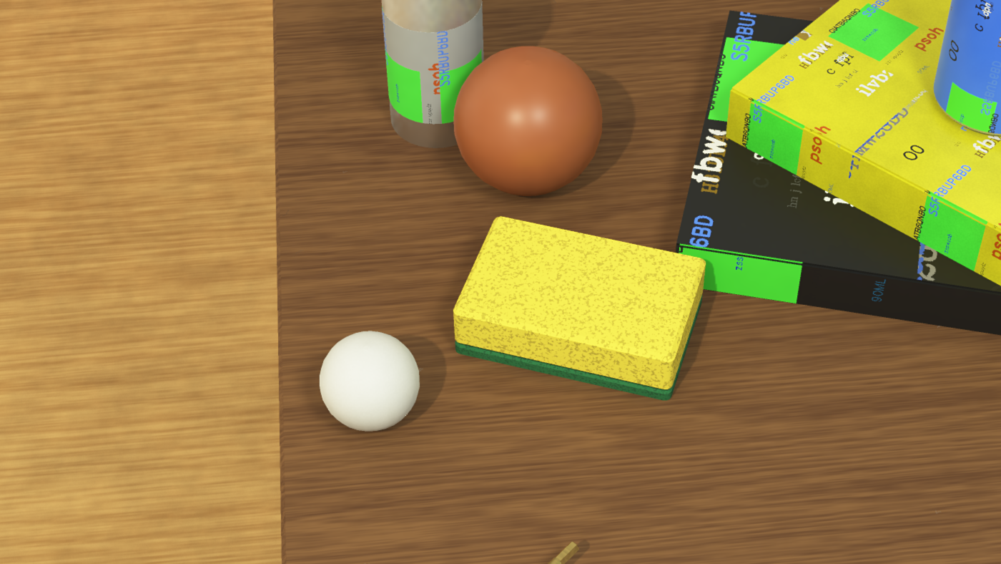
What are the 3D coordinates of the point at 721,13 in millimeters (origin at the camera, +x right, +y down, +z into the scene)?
(112, -137, 888)

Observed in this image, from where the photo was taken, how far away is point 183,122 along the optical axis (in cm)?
207.9

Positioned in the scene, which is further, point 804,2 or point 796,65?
point 804,2

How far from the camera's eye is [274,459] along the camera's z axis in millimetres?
1726

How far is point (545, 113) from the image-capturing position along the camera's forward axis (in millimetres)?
749

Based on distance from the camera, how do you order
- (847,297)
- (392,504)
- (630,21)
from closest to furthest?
(392,504) → (847,297) → (630,21)

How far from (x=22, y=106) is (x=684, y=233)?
4.994 ft

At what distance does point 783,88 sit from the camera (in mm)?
766

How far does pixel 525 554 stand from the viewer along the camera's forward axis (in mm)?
661

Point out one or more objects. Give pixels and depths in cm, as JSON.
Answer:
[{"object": "sponge", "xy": [580, 307], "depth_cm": 71.2}]

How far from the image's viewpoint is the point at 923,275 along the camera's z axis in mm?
725

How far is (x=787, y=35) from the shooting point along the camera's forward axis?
0.836 metres

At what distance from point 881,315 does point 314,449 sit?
246mm

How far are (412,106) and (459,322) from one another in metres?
0.135

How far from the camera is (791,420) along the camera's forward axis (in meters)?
0.704

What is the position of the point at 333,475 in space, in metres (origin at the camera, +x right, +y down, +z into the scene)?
(-0.066, 0.076, 0.688)

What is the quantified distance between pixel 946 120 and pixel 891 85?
0.101 feet

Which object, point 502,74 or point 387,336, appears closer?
point 387,336
